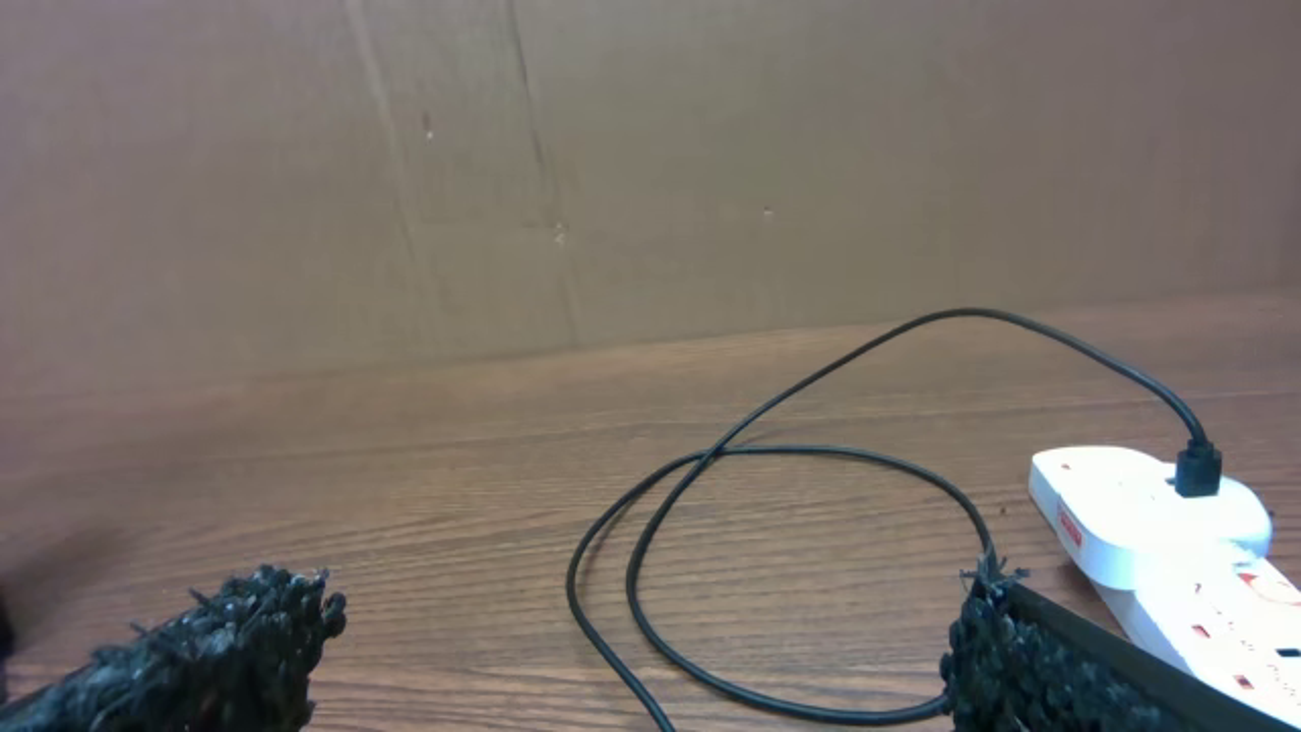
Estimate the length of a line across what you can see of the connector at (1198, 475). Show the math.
Actual span ~ 2.3 cm
Edges: (1198, 442), (1198, 497)
Span in the image = 497 - 442 = 55 px
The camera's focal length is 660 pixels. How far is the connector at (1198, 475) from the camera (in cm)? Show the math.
Depth = focal length * actual span / span in the image = 660 * 2.3 / 55 = 27.6 cm
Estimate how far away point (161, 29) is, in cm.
59.1
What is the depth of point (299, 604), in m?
0.089
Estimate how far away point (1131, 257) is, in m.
0.566
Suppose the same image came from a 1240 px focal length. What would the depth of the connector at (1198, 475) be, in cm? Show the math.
Depth = focal length * actual span / span in the image = 1240 * 2.3 / 55 = 51.9 cm
